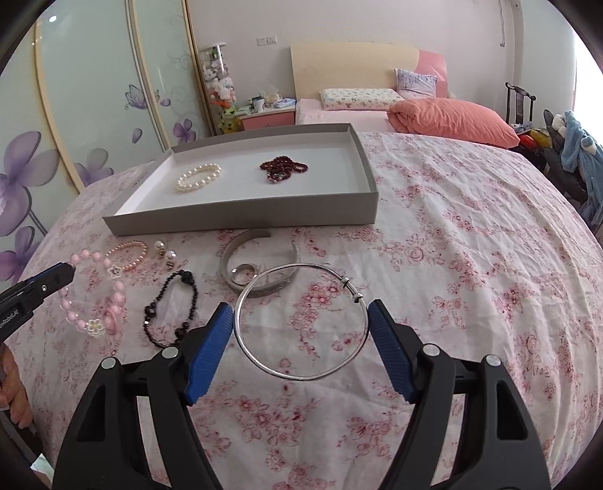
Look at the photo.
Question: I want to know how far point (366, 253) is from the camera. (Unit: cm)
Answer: About 18.2 cm.

